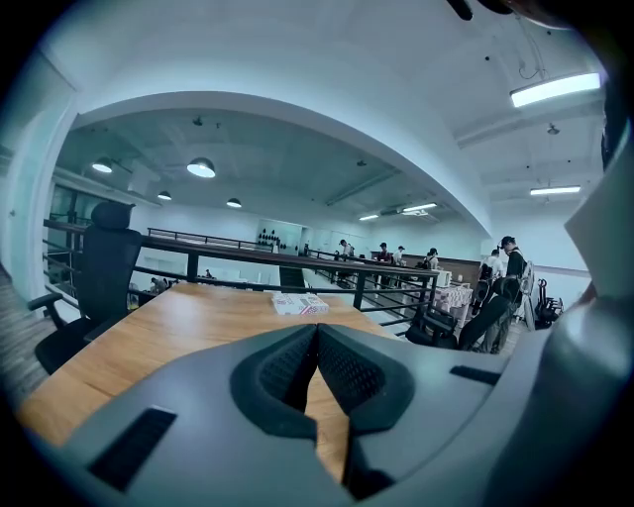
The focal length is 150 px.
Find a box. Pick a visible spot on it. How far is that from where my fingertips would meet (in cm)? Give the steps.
Where the fingertips would meet: pixel (329, 322), depth ≈ 11.0 cm
Box: pixel (300, 304), depth ≈ 70.8 cm
Forward = object depth - fingertip depth = 70.8 - 11.0 = 59.8 cm
Right of the fingertips ≈ -9.9 cm
Down from the fingertips ≈ 19.8 cm
Total distance = √(forward² + right² + down²) = √(59.8² + (-9.9)² + 19.8²) = 63.8 cm
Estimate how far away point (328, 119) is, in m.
1.223
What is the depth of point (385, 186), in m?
5.126
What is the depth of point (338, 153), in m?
3.949
